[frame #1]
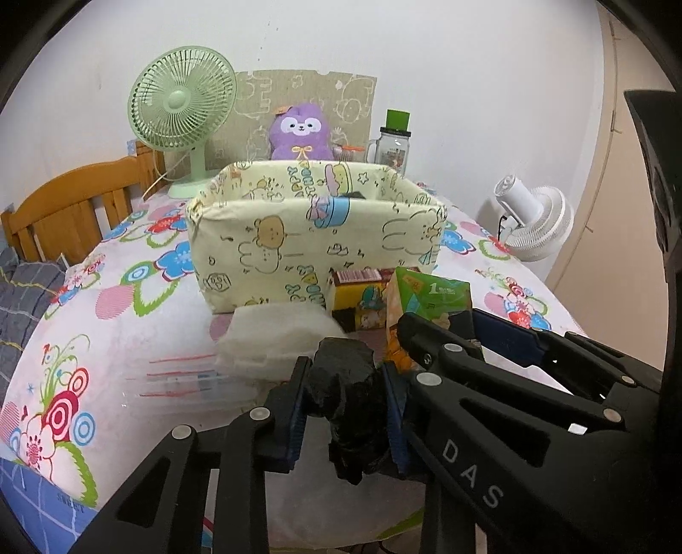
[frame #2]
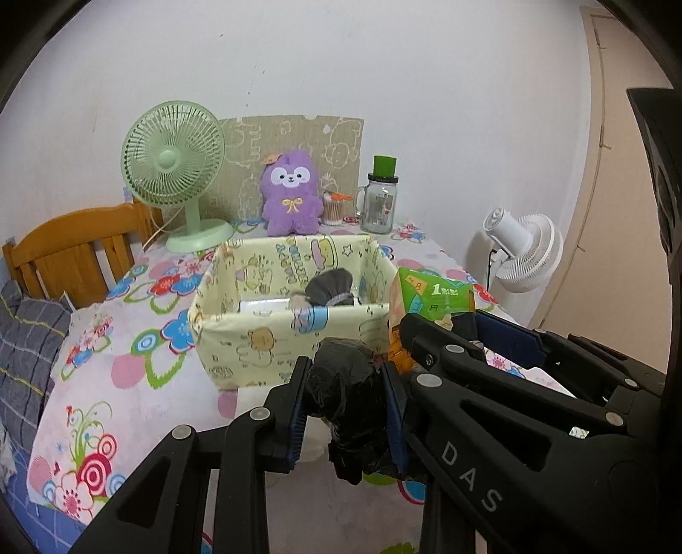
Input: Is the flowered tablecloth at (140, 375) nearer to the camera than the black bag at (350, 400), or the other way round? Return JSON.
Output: {"result": "black bag"}
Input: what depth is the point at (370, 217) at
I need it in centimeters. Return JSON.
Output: {"result_cm": 60.0}
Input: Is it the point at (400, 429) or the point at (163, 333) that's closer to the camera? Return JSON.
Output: {"result": "point at (400, 429)"}
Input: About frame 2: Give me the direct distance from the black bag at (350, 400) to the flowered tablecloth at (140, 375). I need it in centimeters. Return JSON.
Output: {"result_cm": 28.4}
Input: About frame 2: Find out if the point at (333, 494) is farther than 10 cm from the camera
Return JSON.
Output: {"result": true}
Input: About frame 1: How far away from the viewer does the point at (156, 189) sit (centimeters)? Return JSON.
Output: {"result_cm": 51.9}
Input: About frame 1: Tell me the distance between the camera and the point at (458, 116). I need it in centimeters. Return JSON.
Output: {"result_cm": 58.9}
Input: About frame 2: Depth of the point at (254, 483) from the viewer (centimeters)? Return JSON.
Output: {"result_cm": 5.0}
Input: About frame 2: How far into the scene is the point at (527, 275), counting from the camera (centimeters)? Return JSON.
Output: {"result_cm": 64.2}
